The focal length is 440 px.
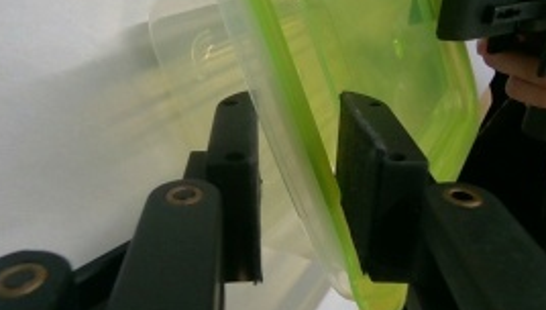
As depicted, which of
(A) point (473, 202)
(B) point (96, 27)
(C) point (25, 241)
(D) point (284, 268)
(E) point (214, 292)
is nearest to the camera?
(E) point (214, 292)

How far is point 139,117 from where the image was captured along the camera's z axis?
0.133 m

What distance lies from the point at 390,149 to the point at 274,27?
3.5cm

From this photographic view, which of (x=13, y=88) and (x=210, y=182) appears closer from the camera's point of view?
(x=210, y=182)

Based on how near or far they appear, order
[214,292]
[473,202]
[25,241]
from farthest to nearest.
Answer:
[25,241] → [473,202] → [214,292]

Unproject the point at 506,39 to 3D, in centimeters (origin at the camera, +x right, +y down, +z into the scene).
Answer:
(14.0, -6.9, 26.3)

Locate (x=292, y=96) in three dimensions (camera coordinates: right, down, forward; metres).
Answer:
(0.004, -0.013, 0.096)

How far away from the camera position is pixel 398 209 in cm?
8.3

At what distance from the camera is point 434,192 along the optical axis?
0.079m

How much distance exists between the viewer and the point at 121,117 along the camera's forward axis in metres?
0.128

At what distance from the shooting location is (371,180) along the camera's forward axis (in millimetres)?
84

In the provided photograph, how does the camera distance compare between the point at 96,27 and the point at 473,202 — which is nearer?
the point at 473,202

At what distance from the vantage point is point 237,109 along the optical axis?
0.104 m

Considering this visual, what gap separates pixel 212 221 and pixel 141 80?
3.23 inches

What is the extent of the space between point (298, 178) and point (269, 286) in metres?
0.067

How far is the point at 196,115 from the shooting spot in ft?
0.480

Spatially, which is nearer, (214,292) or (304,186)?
(214,292)

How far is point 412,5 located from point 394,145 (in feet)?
0.482

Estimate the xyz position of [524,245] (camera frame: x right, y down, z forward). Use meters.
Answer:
(0.036, 0.013, 0.064)

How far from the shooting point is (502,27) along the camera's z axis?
0.208 m

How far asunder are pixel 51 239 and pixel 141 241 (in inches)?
2.15

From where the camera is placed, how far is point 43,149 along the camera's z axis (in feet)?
0.359

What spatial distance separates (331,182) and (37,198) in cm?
7.0
